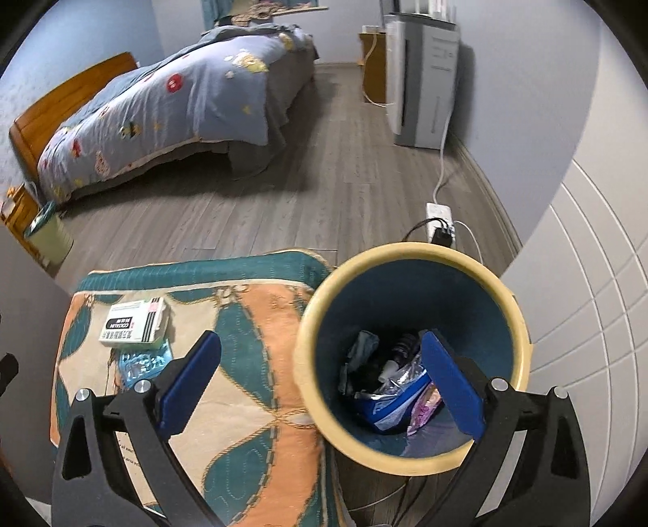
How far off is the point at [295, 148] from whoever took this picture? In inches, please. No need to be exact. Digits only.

39

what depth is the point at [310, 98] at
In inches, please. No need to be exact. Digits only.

58

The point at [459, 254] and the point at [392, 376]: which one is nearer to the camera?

point at [459, 254]

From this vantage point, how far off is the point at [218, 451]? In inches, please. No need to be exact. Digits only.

8

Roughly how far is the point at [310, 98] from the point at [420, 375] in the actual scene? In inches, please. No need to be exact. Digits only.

70

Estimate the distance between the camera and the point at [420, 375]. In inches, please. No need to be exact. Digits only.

13

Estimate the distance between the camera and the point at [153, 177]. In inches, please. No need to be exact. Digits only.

40

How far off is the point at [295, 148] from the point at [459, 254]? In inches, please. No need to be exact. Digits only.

36

